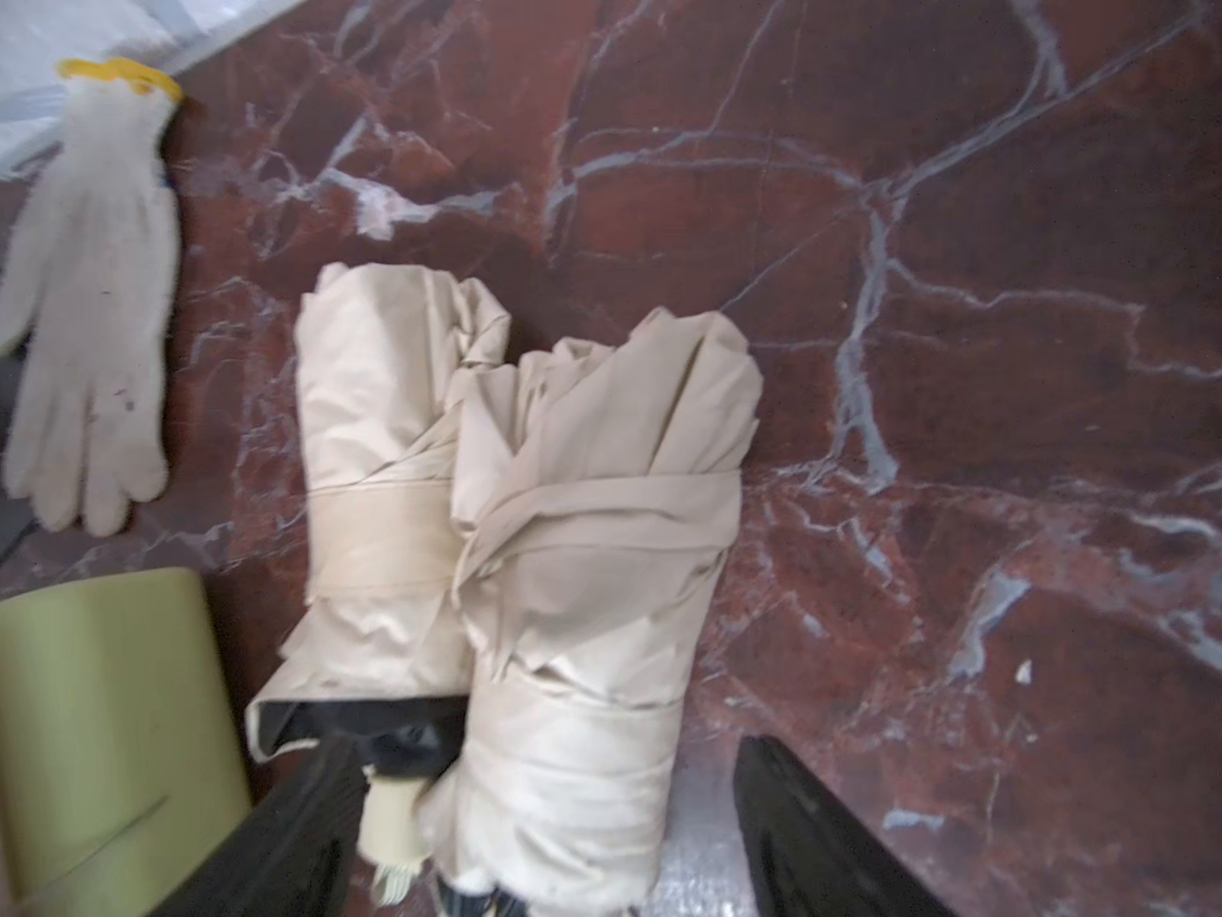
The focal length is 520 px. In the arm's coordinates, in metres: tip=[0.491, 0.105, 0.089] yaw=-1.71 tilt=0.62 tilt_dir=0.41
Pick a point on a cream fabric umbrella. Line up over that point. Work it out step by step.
Cream fabric umbrella: pixel (596, 501)
Where the gripper would land: (590, 701)
Gap right in the image ≈ 0.004 m
Gap up in the image ≈ 0.043 m
Image right, in the arm's axes = (cos(yaw), sin(yaw)) = (cos(-1.71), sin(-1.71)) = (-0.139, -0.990)
Image up, in the arm's axes = (-sin(yaw), cos(yaw)) = (0.990, -0.139)
Move = gap right × image right + gap up × image up = 0.004 × (-0.139, -0.990) + 0.043 × (0.990, -0.139) = (0.042, -0.010) m
New position = tip + move = (0.491, 0.105) + (0.042, -0.010) = (0.533, 0.095) m
Distance to move = √(0.042² + (-0.010)²) = 0.043 m
Lined up to begin with (within 0.02 m)? 0.043 ≥ 0.02, so no
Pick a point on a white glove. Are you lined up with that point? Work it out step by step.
White glove: pixel (87, 281)
Where the gripper would land: (590, 701)
Gap right in the image ≈ -0.281 m
Gap up in the image ≈ 0.144 m
Image right, in the arm's axes = (cos(yaw), sin(yaw)) = (cos(-1.71), sin(-1.71)) = (-0.139, -0.990)
Image up, in the arm's axes = (-sin(yaw), cos(yaw)) = (0.990, -0.139)
Move = gap right × image right + gap up × image up = -0.281 × (-0.139, -0.990) + 0.144 × (0.990, -0.139) = (0.182, 0.258) m
New position = tip + move = (0.491, 0.105) + (0.182, 0.258) = (0.673, 0.363) m
Distance to move = √(0.182² + 0.258²) = 0.316 m
Lined up (within 0.02 m)? 0.316 ≥ 0.02, so no
